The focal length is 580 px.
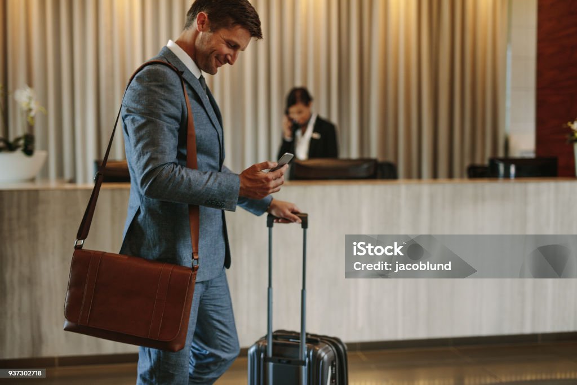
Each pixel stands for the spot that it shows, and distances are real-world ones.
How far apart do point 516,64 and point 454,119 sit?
0.99 m

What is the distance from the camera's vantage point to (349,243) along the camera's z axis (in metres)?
2.89

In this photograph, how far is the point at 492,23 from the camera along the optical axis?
21.0ft

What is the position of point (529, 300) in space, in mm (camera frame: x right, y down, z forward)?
(1284, 576, 3080)

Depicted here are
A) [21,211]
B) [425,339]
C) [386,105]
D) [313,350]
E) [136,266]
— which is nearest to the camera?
[136,266]

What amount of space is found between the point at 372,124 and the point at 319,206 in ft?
11.6

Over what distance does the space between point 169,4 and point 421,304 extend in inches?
167

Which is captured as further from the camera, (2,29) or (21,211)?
(2,29)

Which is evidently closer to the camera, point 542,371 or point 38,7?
point 542,371

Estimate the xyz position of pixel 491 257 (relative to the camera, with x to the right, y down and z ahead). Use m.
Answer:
(1.05, 0.34, 3.00)

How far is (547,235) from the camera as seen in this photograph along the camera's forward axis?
9.96ft

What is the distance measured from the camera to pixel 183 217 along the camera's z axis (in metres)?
1.53

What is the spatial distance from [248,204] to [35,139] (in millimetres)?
4488

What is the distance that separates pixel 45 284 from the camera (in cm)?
270

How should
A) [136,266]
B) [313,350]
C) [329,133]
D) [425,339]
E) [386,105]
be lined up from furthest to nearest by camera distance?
[386,105], [329,133], [425,339], [313,350], [136,266]

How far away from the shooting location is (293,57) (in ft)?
19.9

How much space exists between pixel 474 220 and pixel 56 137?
14.3 feet

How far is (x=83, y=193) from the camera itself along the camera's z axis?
269cm

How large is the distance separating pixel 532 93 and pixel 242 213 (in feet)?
16.1

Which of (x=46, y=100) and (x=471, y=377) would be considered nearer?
(x=471, y=377)

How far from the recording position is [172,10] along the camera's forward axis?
585cm

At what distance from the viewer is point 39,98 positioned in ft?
18.7

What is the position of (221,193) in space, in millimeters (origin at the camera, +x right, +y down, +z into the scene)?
(-167, 1, 1448)
